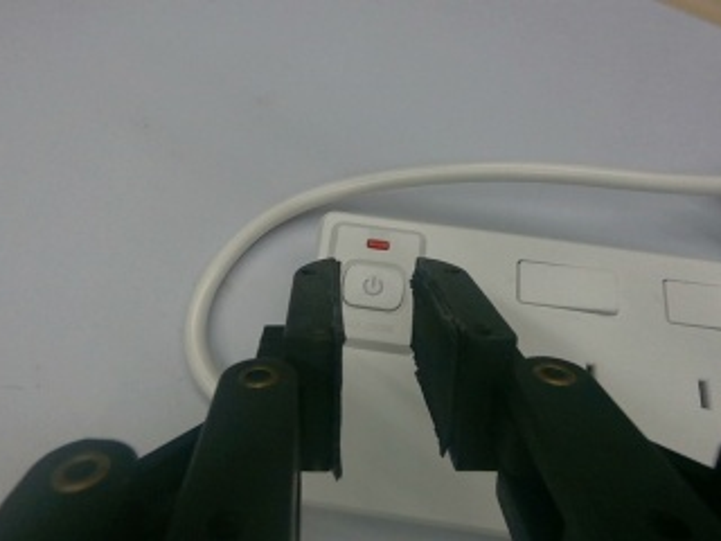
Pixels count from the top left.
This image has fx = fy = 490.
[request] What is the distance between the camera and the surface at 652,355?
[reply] 5.7 inches or so.
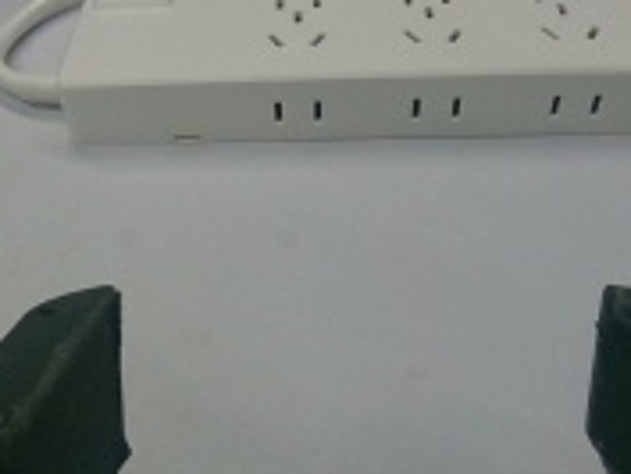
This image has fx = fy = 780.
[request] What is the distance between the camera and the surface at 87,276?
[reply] 8.6 inches or so.
